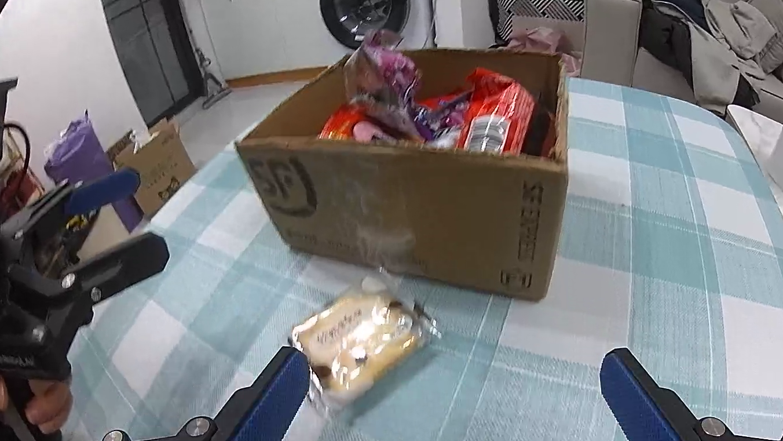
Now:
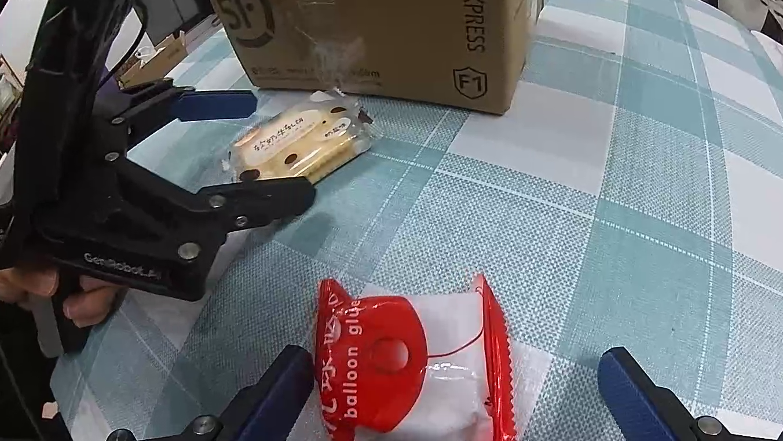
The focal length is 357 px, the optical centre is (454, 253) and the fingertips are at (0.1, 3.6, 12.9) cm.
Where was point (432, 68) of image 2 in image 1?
[480, 265]
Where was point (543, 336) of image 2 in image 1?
out of view
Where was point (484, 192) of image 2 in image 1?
[535, 383]
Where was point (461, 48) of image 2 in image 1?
[512, 256]
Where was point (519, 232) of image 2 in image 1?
[567, 416]
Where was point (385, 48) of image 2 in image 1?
[436, 245]
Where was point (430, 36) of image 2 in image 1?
[483, 244]
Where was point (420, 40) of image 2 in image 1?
[472, 245]
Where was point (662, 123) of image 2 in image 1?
[670, 283]
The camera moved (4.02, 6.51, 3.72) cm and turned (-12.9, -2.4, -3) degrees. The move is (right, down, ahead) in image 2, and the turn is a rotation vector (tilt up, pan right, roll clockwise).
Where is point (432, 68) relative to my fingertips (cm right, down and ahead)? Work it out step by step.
Same point in image 1: (480, 265)
Lens distortion: too large to triangulate
Estimated depth: about 18.4 cm
Right of the camera: about -1.2 cm
Down from the camera: about -10.6 cm
From the fingertips = (right, down, depth) - fingertips = (-1.2, -10.6, 18.4) - (0.1, 3.6, 12.9) = (-1.3, -14.2, 5.5) cm
Between the fingers? no
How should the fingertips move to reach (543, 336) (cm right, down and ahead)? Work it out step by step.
Same point in image 1: out of view, so can't triangulate
Estimated depth: about 13.8 cm
Right of the camera: about 3.6 cm
Down from the camera: about 3.4 cm
From the fingertips = (right, down, depth) - fingertips = (3.6, 3.4, 13.8) - (0.1, 3.6, 12.9) = (3.5, -0.2, 0.9) cm
Between the fingers? maybe
